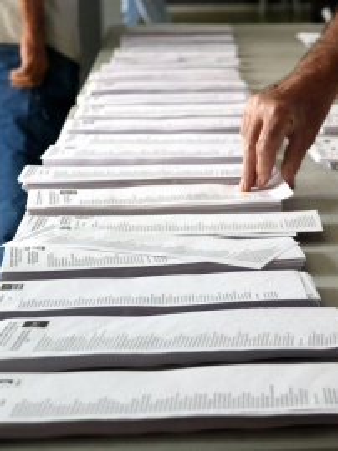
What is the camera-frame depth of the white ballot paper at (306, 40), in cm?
290.2
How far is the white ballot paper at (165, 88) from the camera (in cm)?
215.4
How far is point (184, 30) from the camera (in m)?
2.99
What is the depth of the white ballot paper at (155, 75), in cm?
227.3
